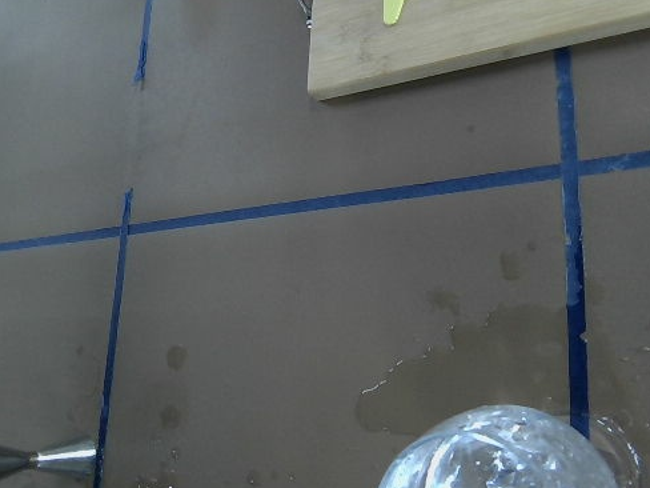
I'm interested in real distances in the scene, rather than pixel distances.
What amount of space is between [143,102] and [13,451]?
1.113ft

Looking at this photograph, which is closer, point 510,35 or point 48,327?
point 510,35

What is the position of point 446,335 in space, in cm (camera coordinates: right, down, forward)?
(8.0, 6.0, 40.4)

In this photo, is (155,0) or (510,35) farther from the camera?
(155,0)

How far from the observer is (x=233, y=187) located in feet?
1.733

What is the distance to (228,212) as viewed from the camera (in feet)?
1.721

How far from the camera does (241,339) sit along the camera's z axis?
0.489 metres

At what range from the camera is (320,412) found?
0.439 metres

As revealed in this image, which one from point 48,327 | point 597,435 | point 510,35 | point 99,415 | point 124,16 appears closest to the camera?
point 597,435

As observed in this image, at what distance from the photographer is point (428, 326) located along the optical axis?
0.412 metres

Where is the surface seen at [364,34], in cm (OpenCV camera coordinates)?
(3.0, -15.9, 47.1)

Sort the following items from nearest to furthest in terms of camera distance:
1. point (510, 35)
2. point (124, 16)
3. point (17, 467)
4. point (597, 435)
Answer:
point (597, 435) → point (510, 35) → point (17, 467) → point (124, 16)

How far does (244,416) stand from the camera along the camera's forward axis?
1.547 ft

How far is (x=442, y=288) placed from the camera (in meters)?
0.412

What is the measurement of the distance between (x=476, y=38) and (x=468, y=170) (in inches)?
3.52

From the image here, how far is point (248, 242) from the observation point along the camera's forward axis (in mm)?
507

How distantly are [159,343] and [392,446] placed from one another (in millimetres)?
233

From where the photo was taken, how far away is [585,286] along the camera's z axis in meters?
0.367

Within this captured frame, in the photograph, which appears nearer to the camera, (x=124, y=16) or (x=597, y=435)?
(x=597, y=435)

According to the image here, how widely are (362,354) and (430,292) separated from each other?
65 millimetres

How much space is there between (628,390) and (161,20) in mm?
535

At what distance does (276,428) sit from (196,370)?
0.093 m

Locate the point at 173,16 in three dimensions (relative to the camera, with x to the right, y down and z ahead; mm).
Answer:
(-151, -226, 617)
